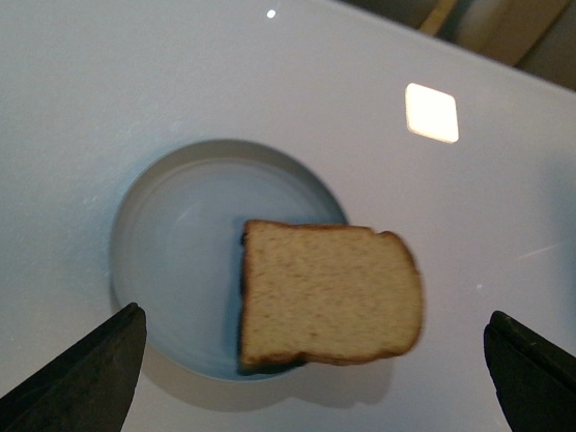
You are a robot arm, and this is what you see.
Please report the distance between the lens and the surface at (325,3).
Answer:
It's 53.7 cm away.
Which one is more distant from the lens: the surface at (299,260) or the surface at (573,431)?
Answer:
The surface at (299,260) is more distant.
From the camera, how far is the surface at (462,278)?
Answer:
Around 41.3 cm.
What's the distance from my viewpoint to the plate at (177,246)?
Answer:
Looks like 32.2 cm.
